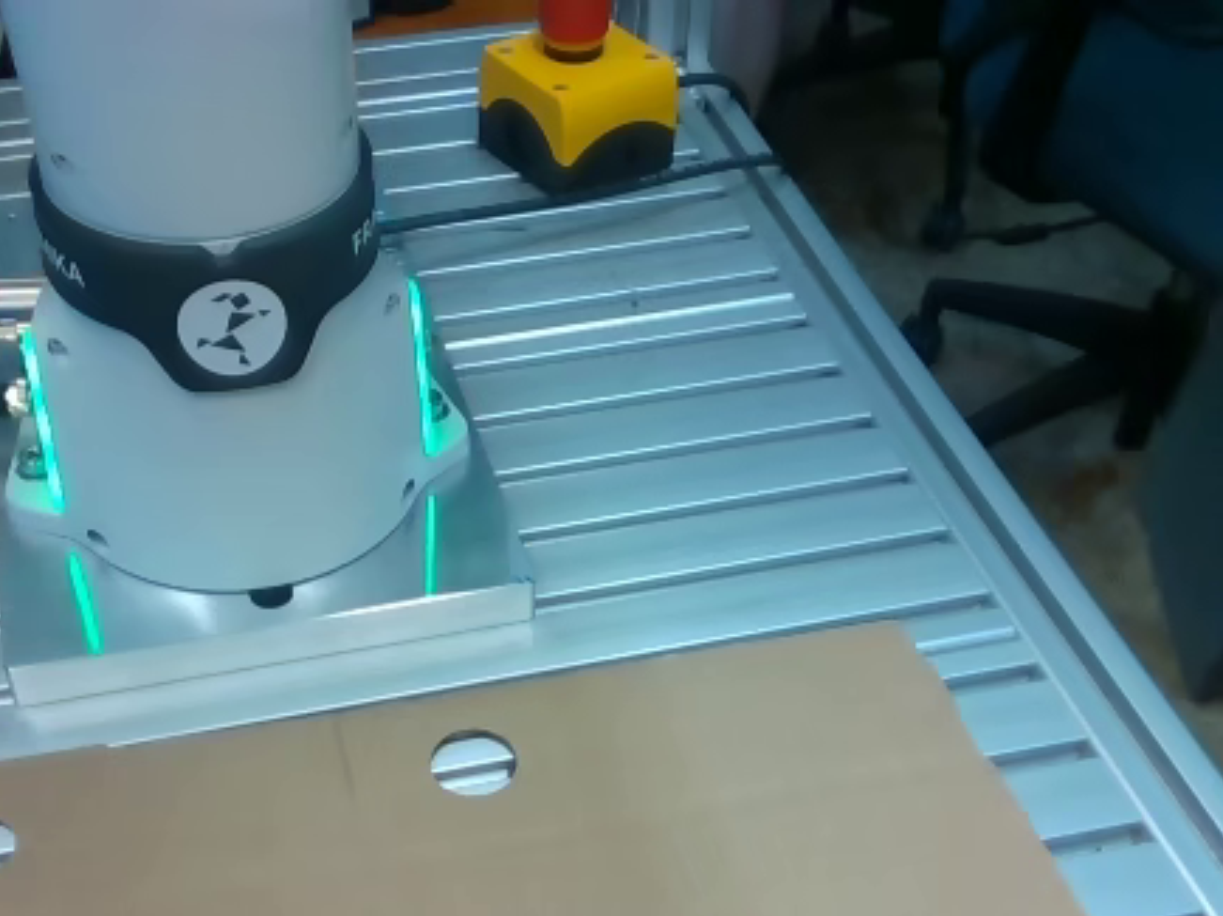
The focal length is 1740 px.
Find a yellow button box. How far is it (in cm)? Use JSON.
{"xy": [579, 100], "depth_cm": 87.4}
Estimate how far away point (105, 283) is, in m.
0.537
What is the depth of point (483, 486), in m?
0.709
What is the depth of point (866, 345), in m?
0.822
